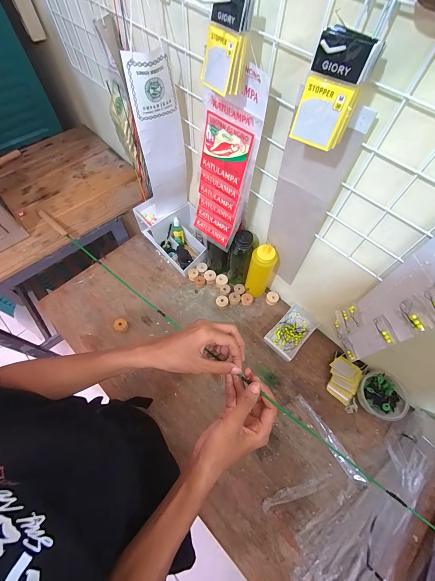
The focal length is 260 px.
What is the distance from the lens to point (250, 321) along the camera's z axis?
0.70 metres

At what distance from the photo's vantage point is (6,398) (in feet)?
0.99

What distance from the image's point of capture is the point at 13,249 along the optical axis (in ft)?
2.27

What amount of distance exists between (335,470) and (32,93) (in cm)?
134.2

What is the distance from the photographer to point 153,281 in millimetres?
749

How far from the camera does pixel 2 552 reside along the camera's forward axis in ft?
0.59

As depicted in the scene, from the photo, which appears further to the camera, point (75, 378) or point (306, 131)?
point (75, 378)

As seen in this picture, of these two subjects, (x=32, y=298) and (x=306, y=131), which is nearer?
(x=306, y=131)

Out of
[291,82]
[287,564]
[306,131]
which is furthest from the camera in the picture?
[287,564]

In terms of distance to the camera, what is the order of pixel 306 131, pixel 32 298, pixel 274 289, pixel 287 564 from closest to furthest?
1. pixel 306 131
2. pixel 287 564
3. pixel 274 289
4. pixel 32 298

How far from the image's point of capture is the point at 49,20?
694 mm

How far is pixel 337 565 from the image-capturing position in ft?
1.53

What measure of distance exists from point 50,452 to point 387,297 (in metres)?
0.51

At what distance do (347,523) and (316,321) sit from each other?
410 millimetres

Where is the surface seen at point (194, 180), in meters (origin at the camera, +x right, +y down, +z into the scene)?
(-0.062, -0.303, 0.709)

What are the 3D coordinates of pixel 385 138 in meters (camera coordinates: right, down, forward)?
(0.203, -0.184, 0.312)

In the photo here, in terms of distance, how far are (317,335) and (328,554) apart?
42.2 centimetres

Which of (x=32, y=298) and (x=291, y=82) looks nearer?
(x=291, y=82)

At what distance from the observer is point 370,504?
1.644 feet

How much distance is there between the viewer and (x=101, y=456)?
0.34 m

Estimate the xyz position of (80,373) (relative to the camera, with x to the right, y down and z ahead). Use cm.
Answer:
(-19.3, 11.7, 36.3)

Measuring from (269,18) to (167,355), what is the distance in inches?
17.98

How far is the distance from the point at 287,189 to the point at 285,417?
49.0 centimetres
